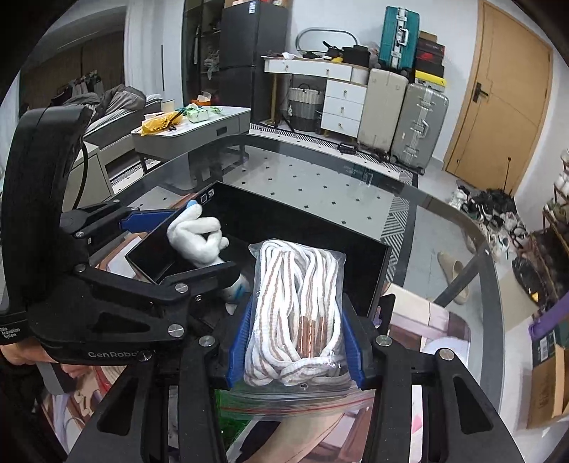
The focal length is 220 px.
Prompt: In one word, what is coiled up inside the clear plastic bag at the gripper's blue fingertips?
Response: Cord

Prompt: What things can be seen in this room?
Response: There is a glass-topped table with a black box and bagged white cord, plus suitcases, a white desk with drawers, a door, shoes and a black fridge-like cabinet.

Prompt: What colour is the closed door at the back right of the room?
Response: Light brown

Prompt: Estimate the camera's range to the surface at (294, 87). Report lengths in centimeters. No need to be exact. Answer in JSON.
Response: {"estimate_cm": 192}

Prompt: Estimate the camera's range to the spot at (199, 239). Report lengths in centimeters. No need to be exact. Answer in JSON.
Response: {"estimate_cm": 16}

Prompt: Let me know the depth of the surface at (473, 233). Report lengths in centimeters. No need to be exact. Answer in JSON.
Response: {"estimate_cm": 35}

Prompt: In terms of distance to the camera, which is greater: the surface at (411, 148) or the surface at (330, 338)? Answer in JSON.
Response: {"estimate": "surface at (411, 148)"}

